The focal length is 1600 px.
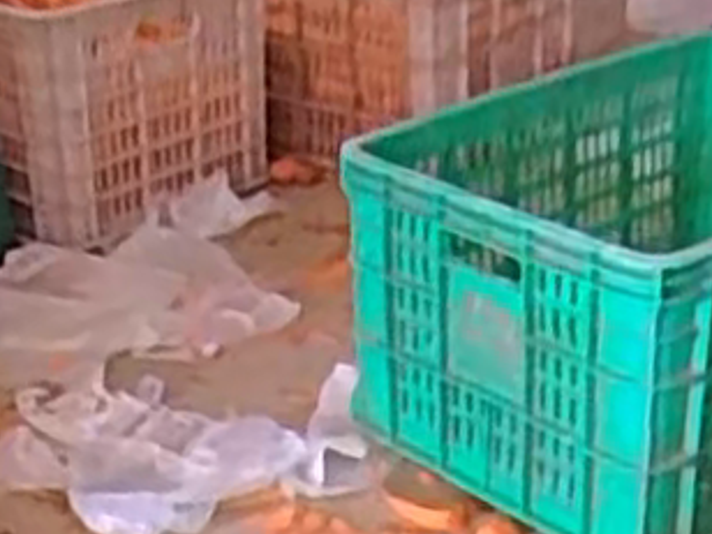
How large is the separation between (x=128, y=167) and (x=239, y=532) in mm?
630

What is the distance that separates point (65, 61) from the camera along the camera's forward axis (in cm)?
167.9

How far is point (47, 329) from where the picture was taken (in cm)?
157.0

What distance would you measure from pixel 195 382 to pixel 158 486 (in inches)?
8.12

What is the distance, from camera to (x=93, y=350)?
152.6cm

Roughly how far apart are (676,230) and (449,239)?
1.361 feet

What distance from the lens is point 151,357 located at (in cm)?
152.1

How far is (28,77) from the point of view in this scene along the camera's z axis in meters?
1.71

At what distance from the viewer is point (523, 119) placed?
145.4 cm

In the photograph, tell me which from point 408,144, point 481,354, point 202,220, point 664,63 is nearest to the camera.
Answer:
point 481,354

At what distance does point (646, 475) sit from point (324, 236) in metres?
0.71

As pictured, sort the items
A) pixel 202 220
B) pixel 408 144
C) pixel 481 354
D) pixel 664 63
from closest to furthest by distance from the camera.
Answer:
pixel 481 354
pixel 408 144
pixel 664 63
pixel 202 220

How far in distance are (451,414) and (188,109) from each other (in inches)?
26.69

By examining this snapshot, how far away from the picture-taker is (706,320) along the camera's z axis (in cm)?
110.9

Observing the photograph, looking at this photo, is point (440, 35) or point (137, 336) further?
point (440, 35)

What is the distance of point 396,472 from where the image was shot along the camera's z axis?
131.7cm

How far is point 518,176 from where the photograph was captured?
1.47 m

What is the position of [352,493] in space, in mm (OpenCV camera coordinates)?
(-3, 182, 1281)

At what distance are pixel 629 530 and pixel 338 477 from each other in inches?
10.15

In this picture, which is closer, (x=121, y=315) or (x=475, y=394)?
(x=475, y=394)

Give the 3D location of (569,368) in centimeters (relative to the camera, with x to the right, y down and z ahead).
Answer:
(15.5, 7.4, 117.1)

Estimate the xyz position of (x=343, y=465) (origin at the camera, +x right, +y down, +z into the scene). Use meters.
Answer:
(-0.011, 0.164, 1.319)

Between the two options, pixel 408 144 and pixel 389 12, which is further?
pixel 389 12
